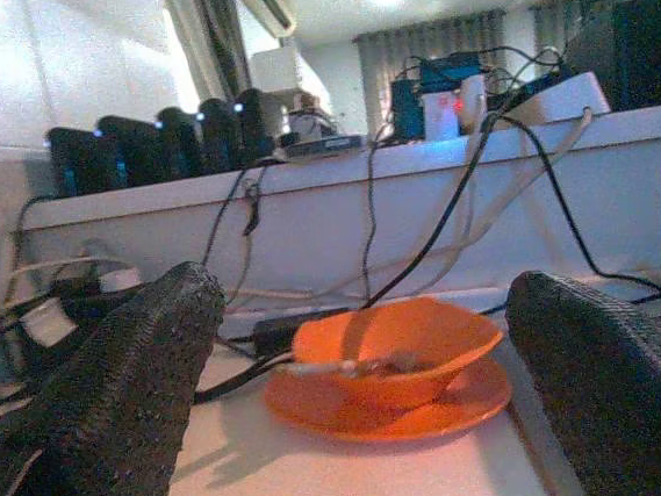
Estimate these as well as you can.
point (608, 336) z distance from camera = 7.0 cm
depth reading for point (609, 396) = 6.9 cm
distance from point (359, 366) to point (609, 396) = 35.0 cm
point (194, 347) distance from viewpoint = 8.8 cm
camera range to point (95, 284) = 60.6 cm
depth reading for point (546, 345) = 8.6 cm
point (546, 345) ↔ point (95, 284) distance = 62.5 cm
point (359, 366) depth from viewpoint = 40.9 cm
